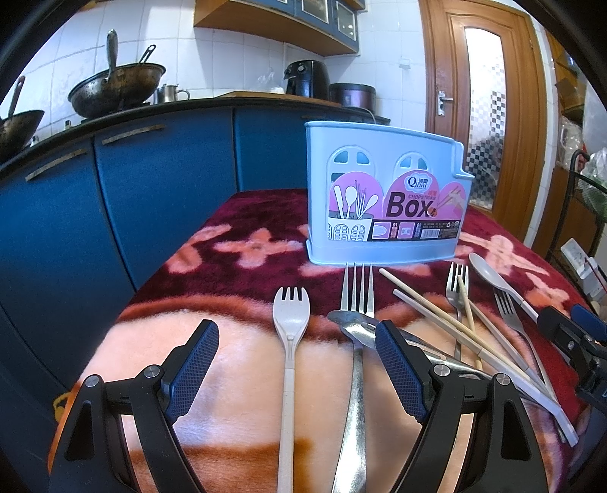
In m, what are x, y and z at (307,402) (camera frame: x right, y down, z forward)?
(0.005, 0.079, 0.112)

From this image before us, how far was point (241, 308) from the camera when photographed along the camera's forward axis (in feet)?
0.58

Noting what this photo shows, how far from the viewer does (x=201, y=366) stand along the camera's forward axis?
90 mm

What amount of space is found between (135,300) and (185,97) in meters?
0.98

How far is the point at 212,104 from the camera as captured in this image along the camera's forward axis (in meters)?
0.49

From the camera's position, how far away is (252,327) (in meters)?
0.16

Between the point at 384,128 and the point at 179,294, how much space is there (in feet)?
0.77

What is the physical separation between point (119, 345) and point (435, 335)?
24.0cm

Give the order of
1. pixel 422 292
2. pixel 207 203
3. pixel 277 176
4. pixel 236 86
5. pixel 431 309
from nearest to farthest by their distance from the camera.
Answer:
1. pixel 431 309
2. pixel 422 292
3. pixel 207 203
4. pixel 277 176
5. pixel 236 86

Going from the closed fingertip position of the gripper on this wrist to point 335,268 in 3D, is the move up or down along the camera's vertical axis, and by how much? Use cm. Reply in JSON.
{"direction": "up", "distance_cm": 2.6}

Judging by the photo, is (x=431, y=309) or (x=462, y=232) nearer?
(x=431, y=309)

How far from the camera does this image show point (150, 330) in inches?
5.86

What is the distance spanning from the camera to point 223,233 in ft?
1.04

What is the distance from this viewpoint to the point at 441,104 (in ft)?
3.57

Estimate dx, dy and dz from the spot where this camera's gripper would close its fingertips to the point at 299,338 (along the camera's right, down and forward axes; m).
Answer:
(0.001, 0.017, 0.016)

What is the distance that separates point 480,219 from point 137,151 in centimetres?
77.5

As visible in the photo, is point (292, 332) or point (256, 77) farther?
point (256, 77)

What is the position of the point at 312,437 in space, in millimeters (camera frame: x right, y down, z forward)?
(7, 90, 93)

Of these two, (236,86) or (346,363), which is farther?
(236,86)

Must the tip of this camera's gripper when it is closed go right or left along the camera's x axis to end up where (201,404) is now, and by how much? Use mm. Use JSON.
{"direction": "left", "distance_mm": 55}

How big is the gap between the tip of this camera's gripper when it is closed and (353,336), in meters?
0.04

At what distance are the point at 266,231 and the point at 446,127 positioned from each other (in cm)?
157.4

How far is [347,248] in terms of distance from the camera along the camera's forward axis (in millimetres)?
238

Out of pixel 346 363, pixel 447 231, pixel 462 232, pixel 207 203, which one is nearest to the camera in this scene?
pixel 346 363

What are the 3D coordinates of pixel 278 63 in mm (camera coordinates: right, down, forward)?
(-126, -1204, 1060)

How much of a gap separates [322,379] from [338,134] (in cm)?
18.9

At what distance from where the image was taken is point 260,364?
0.440 ft
